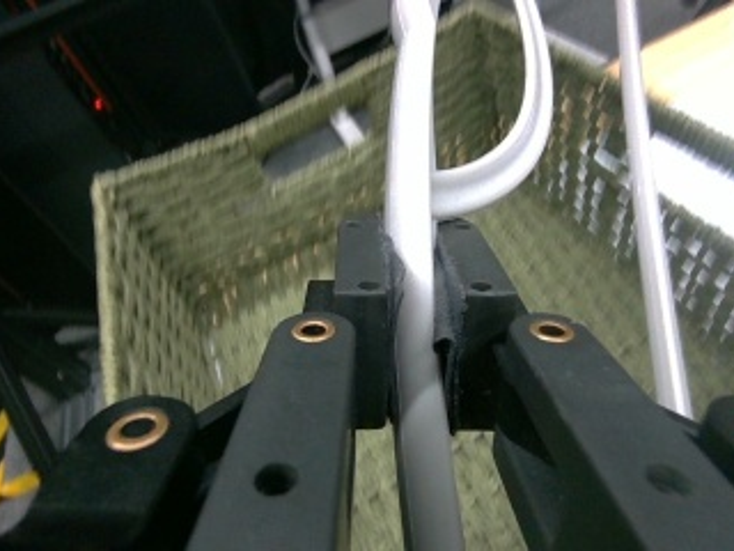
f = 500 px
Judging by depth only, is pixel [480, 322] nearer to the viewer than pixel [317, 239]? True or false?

true

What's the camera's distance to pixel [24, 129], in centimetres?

Somewhere near 126.8 centimetres.

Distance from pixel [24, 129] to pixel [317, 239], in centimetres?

127.2 centimetres

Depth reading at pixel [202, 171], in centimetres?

About 31.7 centimetres.

